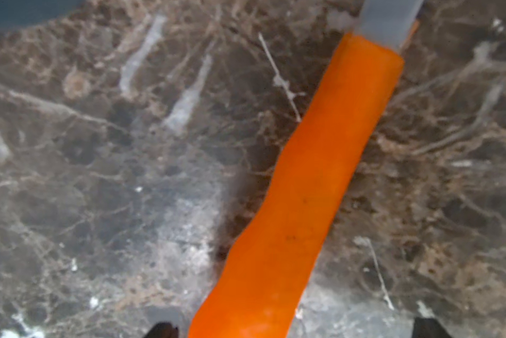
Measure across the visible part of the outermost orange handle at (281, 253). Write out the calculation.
Physical size ≈ 2.1 cm
Endpoints: (239, 236), (312, 267)
Size in the image = √((312 − 239)² + (267 − 236)²) = 79 px
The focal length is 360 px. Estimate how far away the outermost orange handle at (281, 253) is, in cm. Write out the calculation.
Distance from the camera = focal length × physical size / size in the image = 360 × 2.1 / 79 = 9.6 cm
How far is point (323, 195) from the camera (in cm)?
8.7
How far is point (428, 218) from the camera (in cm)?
9.8
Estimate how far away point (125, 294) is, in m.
0.117
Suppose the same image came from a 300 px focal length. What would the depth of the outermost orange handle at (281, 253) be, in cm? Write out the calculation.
Distance from the camera = focal length × physical size / size in the image = 300 × 2.1 / 79 = 8.0 cm
